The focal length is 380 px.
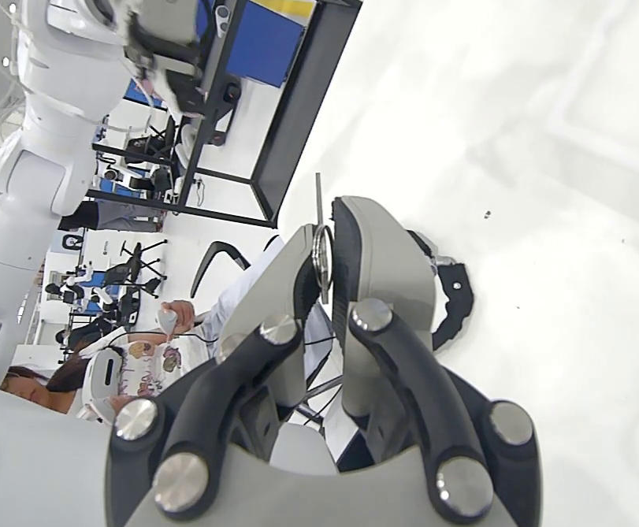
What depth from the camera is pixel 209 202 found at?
12.698 ft

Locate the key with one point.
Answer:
(317, 199)

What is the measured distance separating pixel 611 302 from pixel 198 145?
1.09 meters

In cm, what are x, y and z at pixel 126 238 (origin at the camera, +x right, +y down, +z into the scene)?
(-260.5, -34.0, 508.3)

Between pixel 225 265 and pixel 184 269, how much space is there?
4.502 ft

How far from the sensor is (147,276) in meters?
4.93

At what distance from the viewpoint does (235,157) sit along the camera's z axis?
3402 mm

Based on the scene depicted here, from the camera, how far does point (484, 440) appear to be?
0.07 metres

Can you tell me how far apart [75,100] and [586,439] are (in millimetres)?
596

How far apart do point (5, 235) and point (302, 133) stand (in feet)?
3.10

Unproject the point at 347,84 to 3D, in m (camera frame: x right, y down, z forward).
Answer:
(0.048, -0.343, 0.688)

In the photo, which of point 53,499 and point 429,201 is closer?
point 53,499

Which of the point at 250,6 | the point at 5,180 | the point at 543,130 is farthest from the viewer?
the point at 250,6

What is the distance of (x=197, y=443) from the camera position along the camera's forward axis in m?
0.07

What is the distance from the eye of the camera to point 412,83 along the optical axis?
0.54 metres

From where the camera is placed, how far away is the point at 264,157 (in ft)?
5.04

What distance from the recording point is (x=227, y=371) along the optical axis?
80 millimetres
